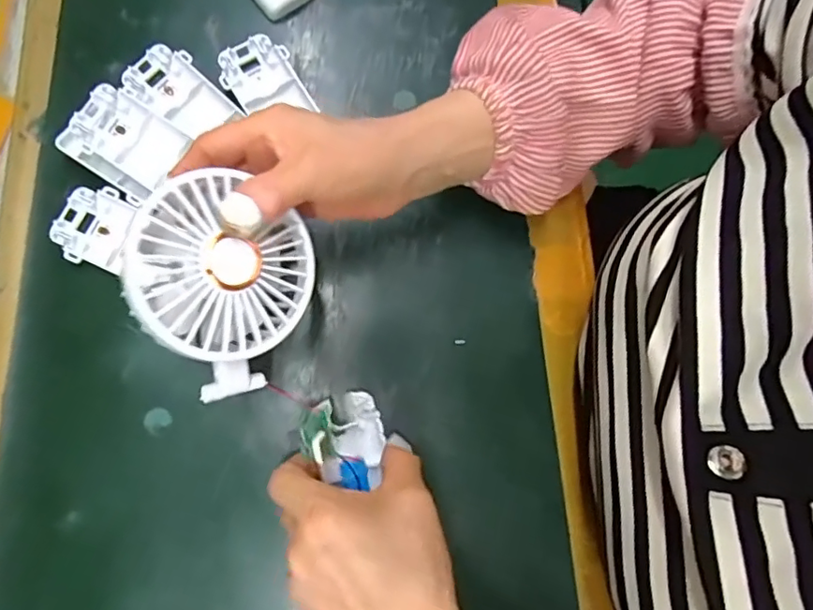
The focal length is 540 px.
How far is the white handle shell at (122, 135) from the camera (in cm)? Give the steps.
Edge pixels: (76, 111), (168, 175)
Actual size: about 7.6 cm
Size in the image = sqrt((168 - 76)^2 + (175 - 111)^2) = 112 px
Distance = focal length * actual size / size in the image = 540 * 7.6 / 112 = 36.6 cm
